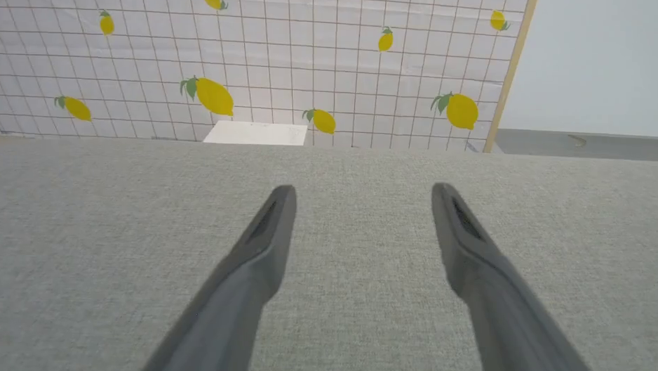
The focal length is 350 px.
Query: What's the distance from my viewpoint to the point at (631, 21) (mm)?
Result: 841
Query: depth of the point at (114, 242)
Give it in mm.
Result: 229
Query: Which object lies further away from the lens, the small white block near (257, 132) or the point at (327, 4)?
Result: small white block near (257, 132)
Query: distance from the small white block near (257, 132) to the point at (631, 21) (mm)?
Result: 1037
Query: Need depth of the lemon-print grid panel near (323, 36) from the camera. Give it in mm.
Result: 747
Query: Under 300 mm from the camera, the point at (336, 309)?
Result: Yes.
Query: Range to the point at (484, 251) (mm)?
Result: 103
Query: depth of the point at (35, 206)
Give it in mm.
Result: 264
